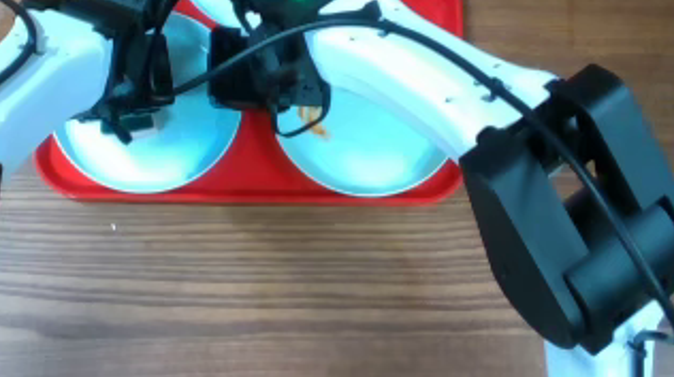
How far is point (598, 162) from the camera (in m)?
0.539
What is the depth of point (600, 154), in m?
0.531
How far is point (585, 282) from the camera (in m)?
0.492
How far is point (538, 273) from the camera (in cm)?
48.4
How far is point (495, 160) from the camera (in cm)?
47.9
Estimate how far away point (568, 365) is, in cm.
58.6
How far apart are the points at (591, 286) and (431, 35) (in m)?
0.171
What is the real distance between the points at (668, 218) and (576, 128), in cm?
6.4
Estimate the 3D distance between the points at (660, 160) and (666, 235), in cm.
3.9
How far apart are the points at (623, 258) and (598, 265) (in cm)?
1.4
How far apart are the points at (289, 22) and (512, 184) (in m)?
0.215
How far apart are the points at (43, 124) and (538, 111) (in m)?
0.279
